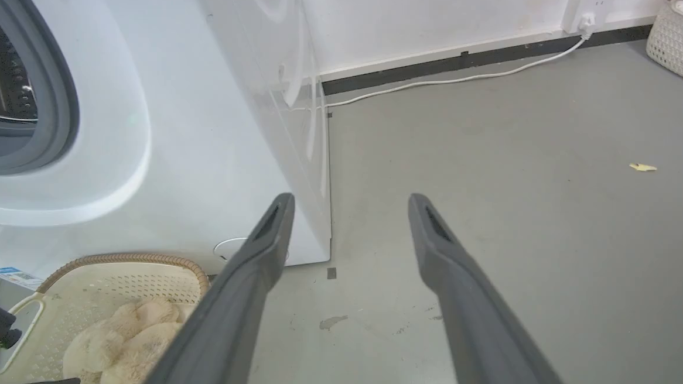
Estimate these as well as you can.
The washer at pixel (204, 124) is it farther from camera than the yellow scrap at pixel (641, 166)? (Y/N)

N

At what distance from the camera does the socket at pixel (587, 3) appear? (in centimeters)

65.2

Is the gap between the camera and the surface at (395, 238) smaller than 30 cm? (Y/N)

N

